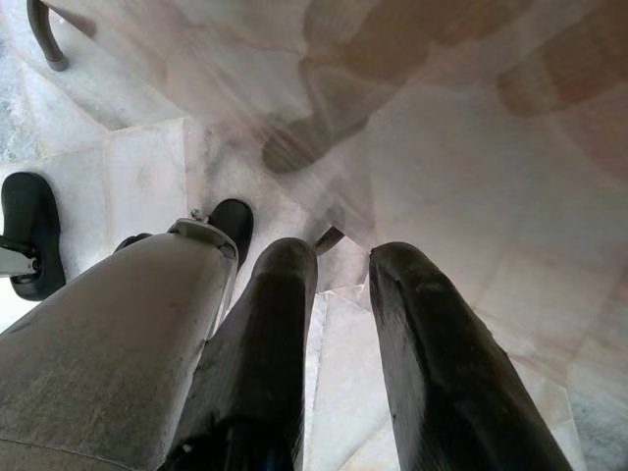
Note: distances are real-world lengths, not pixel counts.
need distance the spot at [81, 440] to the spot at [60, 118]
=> ~63.9 cm.
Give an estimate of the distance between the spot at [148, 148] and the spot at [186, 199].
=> ~9.7 cm.
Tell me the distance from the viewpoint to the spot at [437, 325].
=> ~6.4 cm.
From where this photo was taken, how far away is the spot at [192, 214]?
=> ~63.2 cm.
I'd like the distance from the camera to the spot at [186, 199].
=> ~63.2 cm.
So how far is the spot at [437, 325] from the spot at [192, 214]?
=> ~60.8 cm.
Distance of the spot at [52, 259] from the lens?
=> ~61.5 cm.
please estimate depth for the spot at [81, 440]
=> ~10.2 cm.
